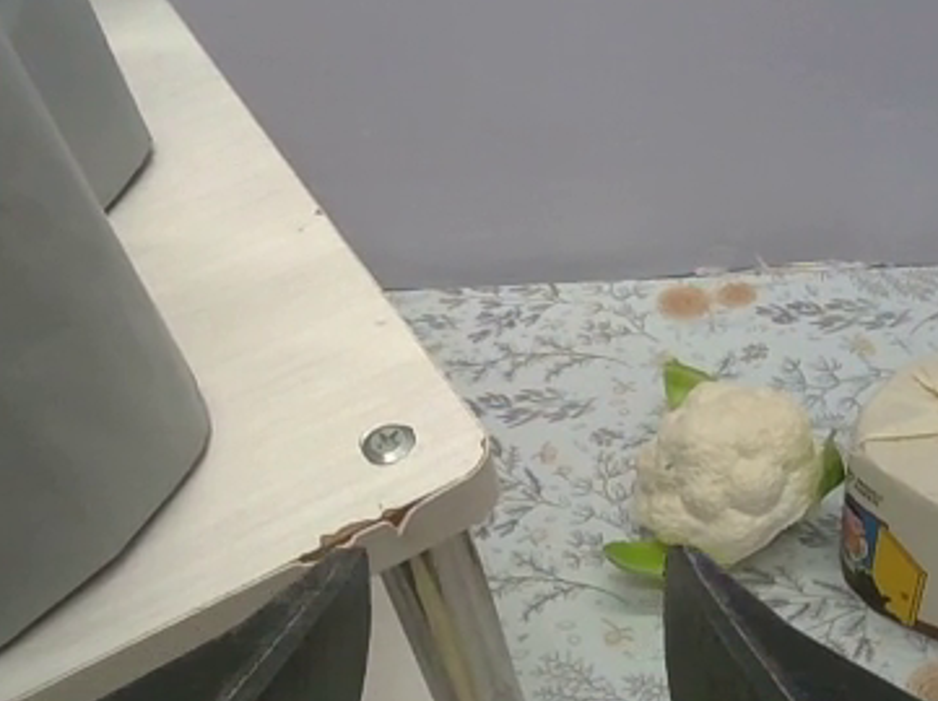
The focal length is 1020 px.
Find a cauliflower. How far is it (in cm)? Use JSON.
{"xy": [734, 466], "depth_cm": 55.6}
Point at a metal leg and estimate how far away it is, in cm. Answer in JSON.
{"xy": [437, 590], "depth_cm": 24.4}
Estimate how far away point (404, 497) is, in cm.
21.2
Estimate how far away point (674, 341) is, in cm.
74.6
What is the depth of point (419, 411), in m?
0.229
